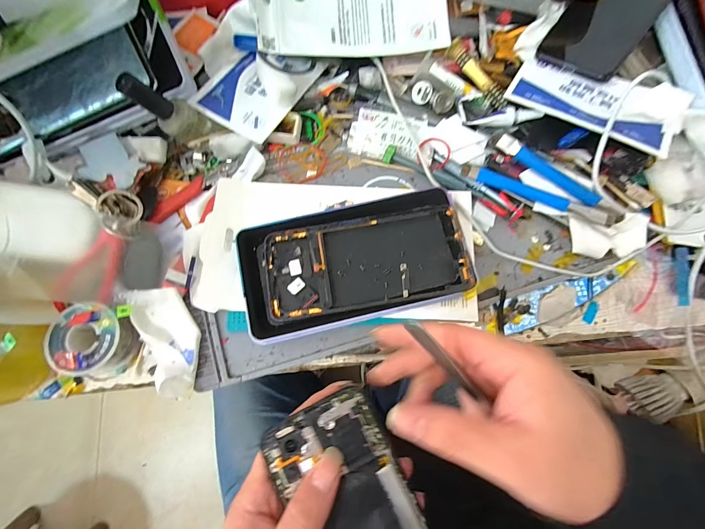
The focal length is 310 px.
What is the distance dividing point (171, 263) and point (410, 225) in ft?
0.688

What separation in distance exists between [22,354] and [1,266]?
6.9 centimetres

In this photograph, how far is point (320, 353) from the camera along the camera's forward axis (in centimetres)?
26.0

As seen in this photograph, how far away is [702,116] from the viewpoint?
26.2cm

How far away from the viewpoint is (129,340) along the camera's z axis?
0.256 meters

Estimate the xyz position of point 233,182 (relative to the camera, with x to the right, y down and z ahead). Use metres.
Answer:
(-0.110, -0.076, 0.283)

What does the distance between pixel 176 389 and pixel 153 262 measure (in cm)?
10.7

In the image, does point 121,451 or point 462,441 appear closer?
point 462,441

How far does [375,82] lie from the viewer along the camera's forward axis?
305mm

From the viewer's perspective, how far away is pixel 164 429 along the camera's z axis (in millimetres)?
933

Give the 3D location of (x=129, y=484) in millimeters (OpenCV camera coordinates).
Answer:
(-642, 635, 881)

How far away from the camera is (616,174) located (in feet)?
0.952

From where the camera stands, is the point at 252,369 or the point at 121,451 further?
the point at 121,451

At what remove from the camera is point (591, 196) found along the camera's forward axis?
10.79 inches

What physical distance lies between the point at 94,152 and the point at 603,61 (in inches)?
18.80

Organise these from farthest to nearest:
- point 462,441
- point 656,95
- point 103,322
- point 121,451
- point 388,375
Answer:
point 121,451 > point 656,95 > point 103,322 > point 388,375 > point 462,441

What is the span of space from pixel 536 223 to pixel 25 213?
444 mm

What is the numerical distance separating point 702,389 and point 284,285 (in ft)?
1.295

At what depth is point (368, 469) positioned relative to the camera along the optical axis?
18.6cm

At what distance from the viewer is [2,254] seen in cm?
23.6

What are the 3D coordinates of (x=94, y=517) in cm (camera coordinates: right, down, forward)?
(-73.5, 72.0, 87.0)

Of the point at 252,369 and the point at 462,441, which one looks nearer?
the point at 462,441

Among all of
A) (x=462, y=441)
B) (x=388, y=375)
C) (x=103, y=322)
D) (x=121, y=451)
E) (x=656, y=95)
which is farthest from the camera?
(x=121, y=451)
